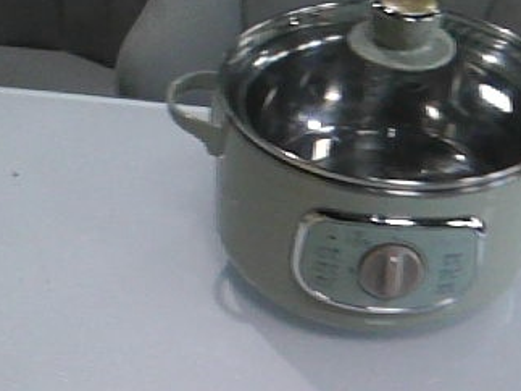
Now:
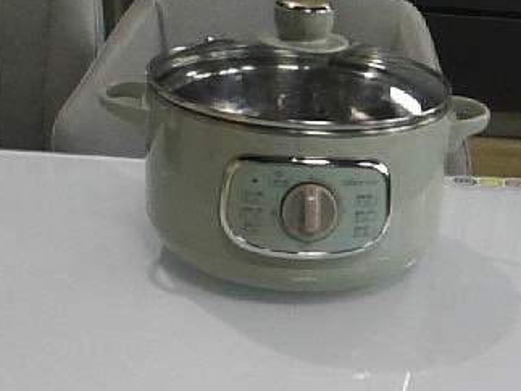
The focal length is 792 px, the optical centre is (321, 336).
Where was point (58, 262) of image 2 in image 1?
[121, 271]
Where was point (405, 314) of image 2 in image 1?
[487, 360]
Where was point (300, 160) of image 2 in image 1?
[384, 220]
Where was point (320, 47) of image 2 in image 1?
[421, 60]
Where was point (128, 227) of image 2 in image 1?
[194, 217]
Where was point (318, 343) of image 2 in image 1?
out of view
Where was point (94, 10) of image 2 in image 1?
out of view
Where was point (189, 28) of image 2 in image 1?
out of view
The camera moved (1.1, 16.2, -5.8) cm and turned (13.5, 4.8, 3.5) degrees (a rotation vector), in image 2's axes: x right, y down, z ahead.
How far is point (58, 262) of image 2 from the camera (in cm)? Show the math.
Match in image 1: (121, 271)
Lens distortion: small
Without the rotation = (121, 271) rotated by (-13.5, -4.8, -3.5) degrees = (48, 474)
Shift in y = 474 − 262 = 212 px
Pixels from centre = 474 − 336 = 138 px
Depth = (focal length × move down − pixels from centre × move ahead) ÷ shift = (792 × 16.2 − 138 × (-5.8)) ÷ 212 = (12830.4 − (-800.4)) ÷ 212 = 13630.8 ÷ 212 = 64.3 cm
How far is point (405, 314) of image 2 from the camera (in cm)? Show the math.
Match in image 1: (487, 360)
Lens distortion: small
Without the rotation = (487, 360) rotated by (-13.5, -4.8, -3.5) degrees = (430, 541)
Shift in y = 541 − 314 = 227 px
Pixels from centre = 541 − 336 = 205 px
Depth = (focal length × move down − pixels from centre × move ahead) ÷ shift = (792 × 16.2 − 205 × (-5.8)) ÷ 227 = (12830.4 − (-1189)) ÷ 227 = 14019.4 ÷ 227 = 61.8 cm
